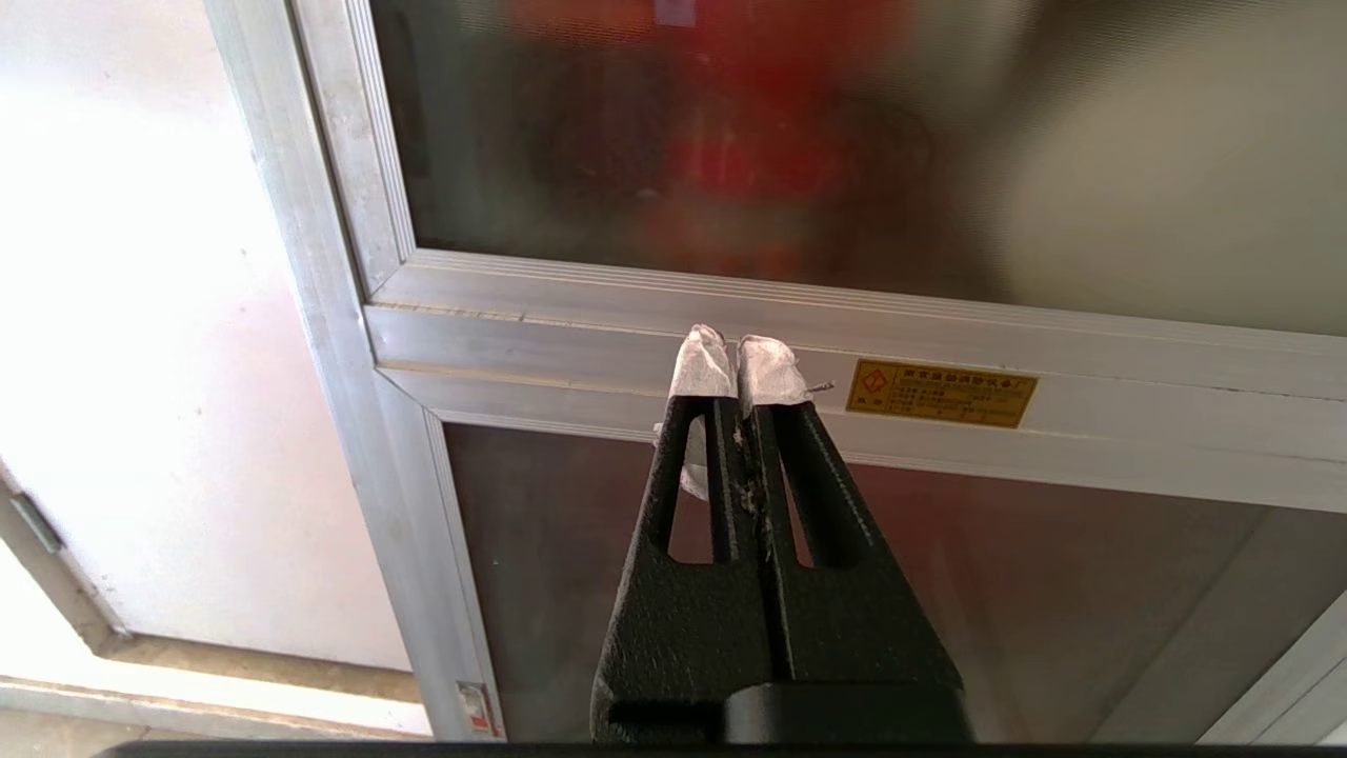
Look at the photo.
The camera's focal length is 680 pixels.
From where the picture was taken, the yellow label near (941, 393) is about 35.3 centimeters away.
Taking its longest dimension, the yellow label near (941, 393) measures about 9.2 centimeters.
